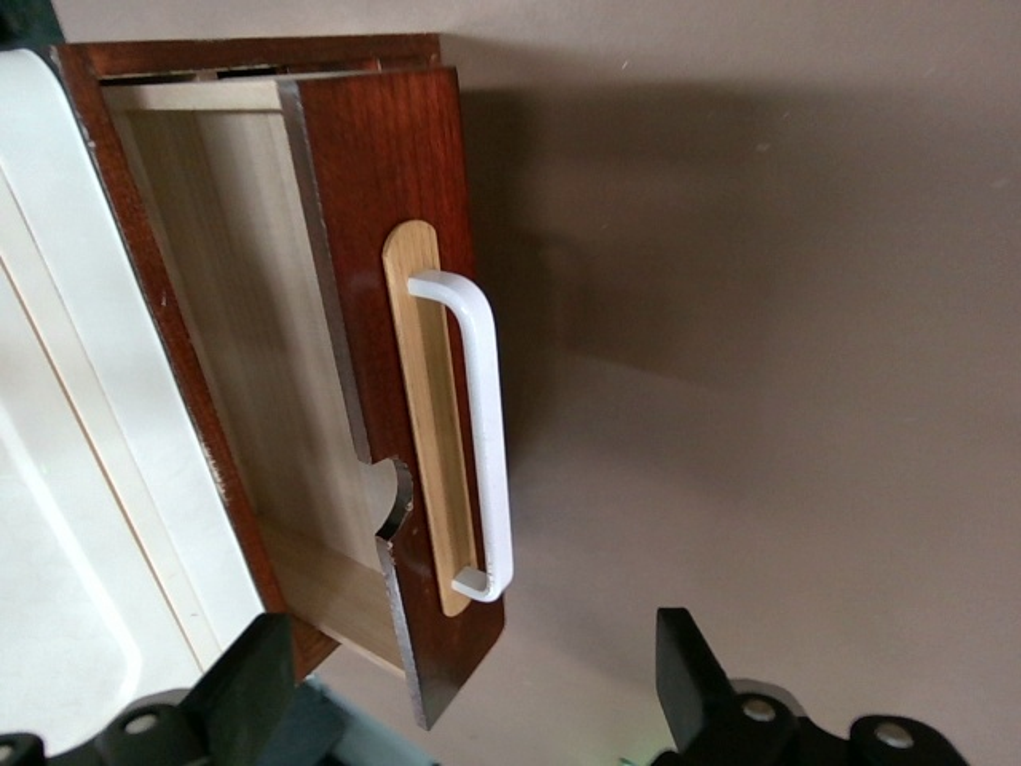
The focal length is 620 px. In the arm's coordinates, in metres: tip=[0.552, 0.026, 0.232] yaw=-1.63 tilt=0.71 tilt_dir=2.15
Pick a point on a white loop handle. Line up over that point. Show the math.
White loop handle: at (487, 439)
Spot straight below the gripper: (742, 292)
Error right in the picture ~ -0.057 m
Error up in the picture ~ -0.027 m
Picture right, in the arm's axes = (cos(yaw), sin(yaw)) = (cos(-1.63), sin(-1.63)) = (-0.059, -0.998)
Picture up, in the arm's axes = (-sin(yaw), cos(yaw)) = (0.998, -0.059)
Move = error right * picture right + error up * picture up = -0.057 * (-0.059, -0.998) + (-0.027) * (0.998, -0.059) = (-0.024, 0.058) m
Goal = tip + move = (0.552, 0.026) + (-0.024, 0.058) = (0.528, 0.084) m
Distance to move = sqrt((-0.024)**2 + 0.058**2) = 0.063 m
Lined up before the move (within 0.02 m)? 0.063 >= 0.02, so no
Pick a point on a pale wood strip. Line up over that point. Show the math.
Pale wood strip: at (421, 415)
Spot straight below the gripper: (742, 292)
Error right in the picture ~ -0.085 m
Error up in the picture ~ -0.019 m
Picture right, in the arm's axes = (cos(yaw), sin(yaw)) = (cos(-1.63), sin(-1.63)) = (-0.059, -0.998)
Picture up, in the arm's axes = (-sin(yaw), cos(yaw)) = (0.998, -0.059)
Move = error right * picture right + error up * picture up = -0.085 * (-0.059, -0.998) + (-0.019) * (0.998, -0.059) = (-0.014, 0.086) m
Goal = tip + move = (0.552, 0.026) + (-0.014, 0.086) = (0.538, 0.112) m
Distance to move = sqrt((-0.014)**2 + 0.086**2) = 0.087 m
Lined up before the move (within 0.02 m)? 0.087 >= 0.02, so no
